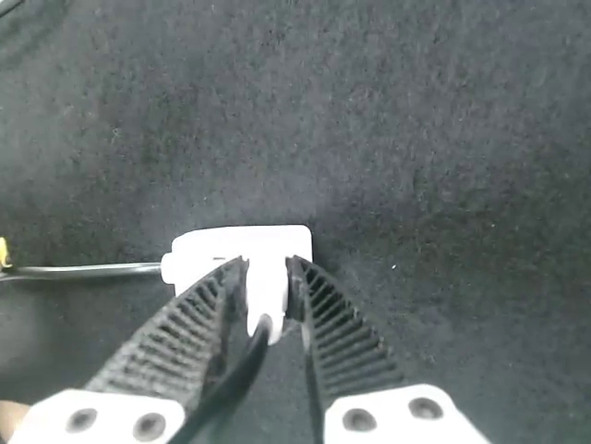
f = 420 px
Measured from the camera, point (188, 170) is 15.5 cm away.
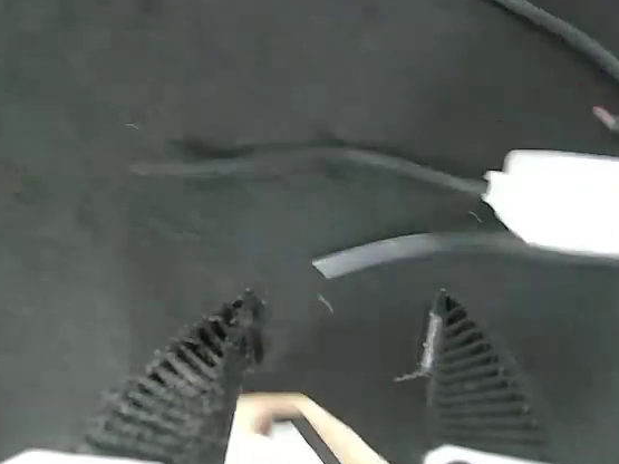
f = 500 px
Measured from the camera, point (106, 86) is 18.4 cm away.
